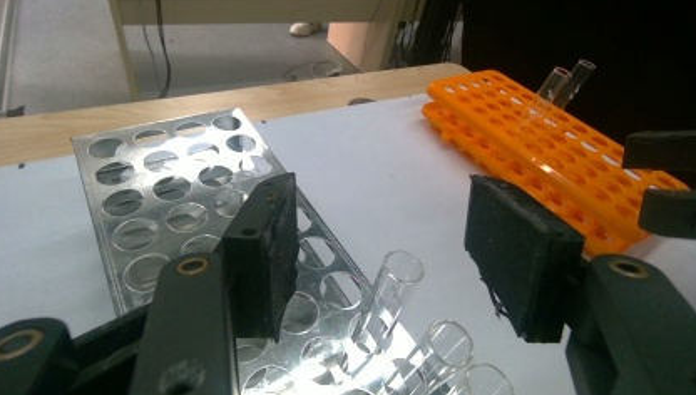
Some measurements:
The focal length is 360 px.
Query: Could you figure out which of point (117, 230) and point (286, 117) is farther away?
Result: Point (286, 117).
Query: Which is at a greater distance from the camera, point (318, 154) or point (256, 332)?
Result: Point (318, 154).
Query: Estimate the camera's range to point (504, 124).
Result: Roughly 36.1 cm.
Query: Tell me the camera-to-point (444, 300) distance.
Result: Roughly 26.0 cm.
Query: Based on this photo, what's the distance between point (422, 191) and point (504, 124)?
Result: Roughly 11.1 cm.
